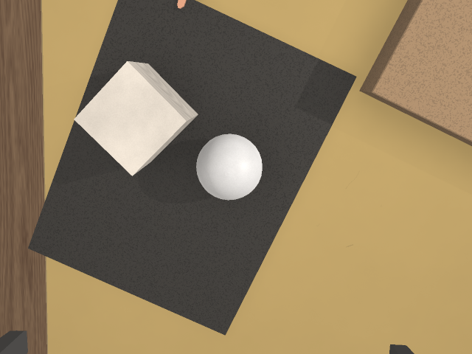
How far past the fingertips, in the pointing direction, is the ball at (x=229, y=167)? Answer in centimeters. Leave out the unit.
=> 22.5
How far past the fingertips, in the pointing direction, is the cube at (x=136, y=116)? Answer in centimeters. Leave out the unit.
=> 21.9
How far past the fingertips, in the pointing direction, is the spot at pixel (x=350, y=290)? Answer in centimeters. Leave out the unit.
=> 28.5
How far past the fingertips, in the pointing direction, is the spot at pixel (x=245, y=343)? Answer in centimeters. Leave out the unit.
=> 29.2
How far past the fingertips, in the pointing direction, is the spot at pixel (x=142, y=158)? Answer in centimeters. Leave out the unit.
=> 22.0
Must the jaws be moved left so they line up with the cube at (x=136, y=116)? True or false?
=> true
